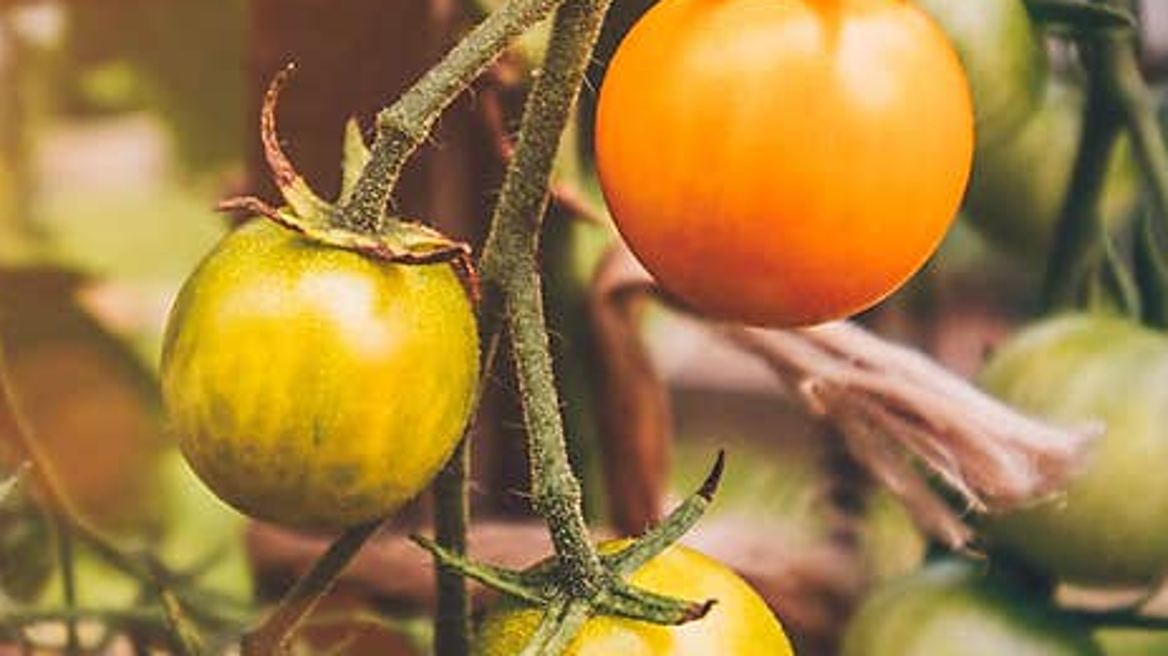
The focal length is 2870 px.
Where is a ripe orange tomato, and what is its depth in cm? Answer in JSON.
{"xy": [783, 147], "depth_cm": 29.9}
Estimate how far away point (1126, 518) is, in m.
0.439
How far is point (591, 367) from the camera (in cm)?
46.6
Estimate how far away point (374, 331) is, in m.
0.308
